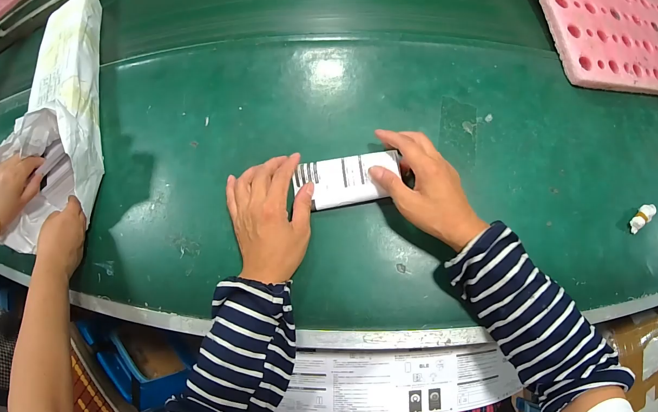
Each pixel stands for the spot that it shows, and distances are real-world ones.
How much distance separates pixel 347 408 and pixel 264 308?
0.175 meters

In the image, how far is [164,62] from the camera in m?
0.463

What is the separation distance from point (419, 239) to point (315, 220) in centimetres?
11.9

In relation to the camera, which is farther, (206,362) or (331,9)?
(331,9)

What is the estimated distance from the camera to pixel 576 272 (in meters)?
0.327

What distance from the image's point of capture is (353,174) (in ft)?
1.186

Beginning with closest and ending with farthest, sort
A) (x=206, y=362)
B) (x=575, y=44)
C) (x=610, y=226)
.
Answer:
(x=206, y=362) < (x=610, y=226) < (x=575, y=44)

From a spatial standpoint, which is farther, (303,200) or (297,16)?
(297,16)

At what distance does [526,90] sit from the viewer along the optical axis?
1.302 ft

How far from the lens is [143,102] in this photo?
1.458 ft

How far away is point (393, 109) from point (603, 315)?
0.401 m

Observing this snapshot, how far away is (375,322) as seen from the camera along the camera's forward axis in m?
0.340

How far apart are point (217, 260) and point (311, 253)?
0.112m

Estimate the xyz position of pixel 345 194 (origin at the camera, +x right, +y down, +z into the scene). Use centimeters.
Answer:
(1.8, -1.2, 36.2)

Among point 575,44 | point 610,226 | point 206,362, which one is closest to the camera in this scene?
point 206,362

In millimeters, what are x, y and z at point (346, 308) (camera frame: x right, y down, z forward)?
(18, 110, 346)

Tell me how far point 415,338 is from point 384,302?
0.177 feet

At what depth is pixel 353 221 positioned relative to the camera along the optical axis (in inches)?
14.55

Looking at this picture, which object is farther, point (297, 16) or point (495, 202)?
point (297, 16)

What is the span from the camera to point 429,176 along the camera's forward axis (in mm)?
306

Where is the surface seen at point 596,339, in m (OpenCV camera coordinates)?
(0.247, 0.133, 0.219)

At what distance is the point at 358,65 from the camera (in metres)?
0.427

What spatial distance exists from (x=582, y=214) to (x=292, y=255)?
14.54 inches
